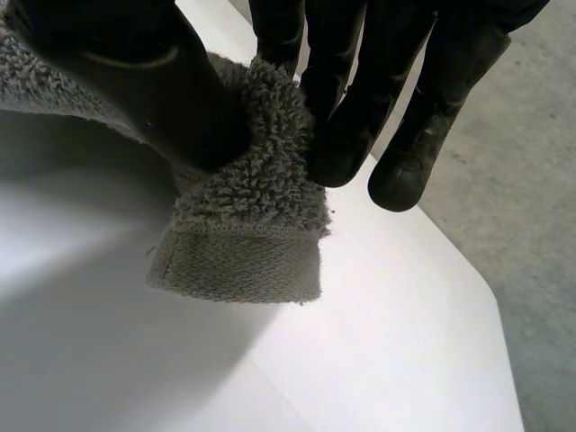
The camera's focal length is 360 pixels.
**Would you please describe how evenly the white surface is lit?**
The white surface is unevenly lit, with bright areas and soft grey shadows.

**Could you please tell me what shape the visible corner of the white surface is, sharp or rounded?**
Rounded

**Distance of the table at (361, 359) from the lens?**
26.4 centimeters

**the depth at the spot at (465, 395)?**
33.9 centimeters

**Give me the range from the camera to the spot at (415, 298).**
39.3 centimeters

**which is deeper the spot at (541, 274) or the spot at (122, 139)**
the spot at (541, 274)

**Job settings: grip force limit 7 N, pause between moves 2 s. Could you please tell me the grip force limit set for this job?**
7 N

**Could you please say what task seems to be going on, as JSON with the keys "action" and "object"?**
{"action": "handling", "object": "grey towel"}

